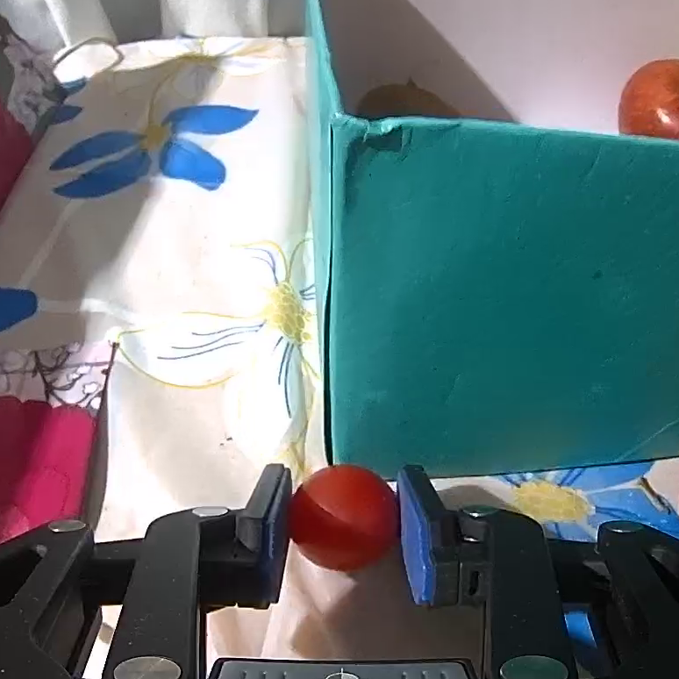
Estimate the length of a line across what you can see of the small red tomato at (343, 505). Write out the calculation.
Physical span ≈ 2.3 cm
Opposite edges: (343, 465), (343, 570)
Span in the image = 570 − 465 = 105 px
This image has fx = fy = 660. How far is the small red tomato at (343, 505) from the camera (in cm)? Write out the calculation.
Depth = focal length × physical span / span in the image = 660 × 2.3 / 105 = 14.5 cm
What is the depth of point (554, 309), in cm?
13.2
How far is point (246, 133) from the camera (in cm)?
31.4
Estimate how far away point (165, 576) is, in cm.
7.9
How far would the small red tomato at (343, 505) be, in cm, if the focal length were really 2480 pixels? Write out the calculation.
Depth = focal length × physical span / span in the image = 2480 × 2.3 / 105 = 54.3 cm
